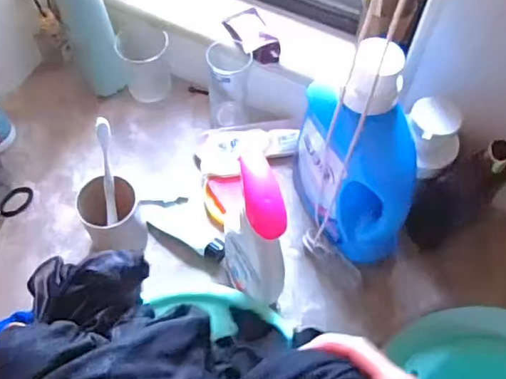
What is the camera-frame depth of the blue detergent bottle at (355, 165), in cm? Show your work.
Opposite edges: (361, 40), (381, 262)
Physical size parallel to the image plane ≈ 25.1 cm
Size in pixels = √((381 - 361)² + (262 - 40)²) = 223 px
Focal length ≈ 530 px
Depth = focal length × physical size / size in pixels = 530 × 25.1 / 223 = 59.7 cm
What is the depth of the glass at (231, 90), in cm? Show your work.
Opposite edges: (227, 42), (235, 127)
Physical size parallel to the image plane ≈ 12.3 cm
Size in pixels = √((235 - 227)² + (127 - 42)²) = 85 px
Depth = focal length × physical size / size in pixels = 530 × 12.3 / 85 = 76.7 cm
